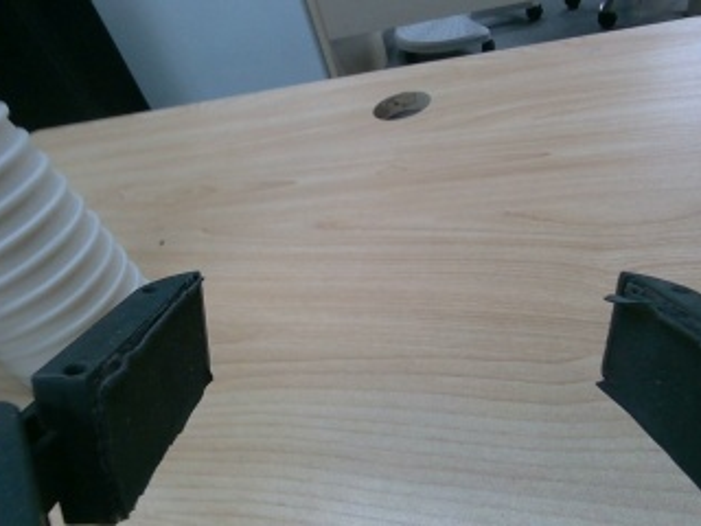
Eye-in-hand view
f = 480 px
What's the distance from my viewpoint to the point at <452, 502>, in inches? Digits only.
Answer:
6.5
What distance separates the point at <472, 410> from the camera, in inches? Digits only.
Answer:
7.3
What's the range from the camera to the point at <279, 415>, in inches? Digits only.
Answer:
8.3
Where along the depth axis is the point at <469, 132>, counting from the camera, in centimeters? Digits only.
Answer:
33.6
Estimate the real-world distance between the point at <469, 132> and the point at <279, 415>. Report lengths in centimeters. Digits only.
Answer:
23.4
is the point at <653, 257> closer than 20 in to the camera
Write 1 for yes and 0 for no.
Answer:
1
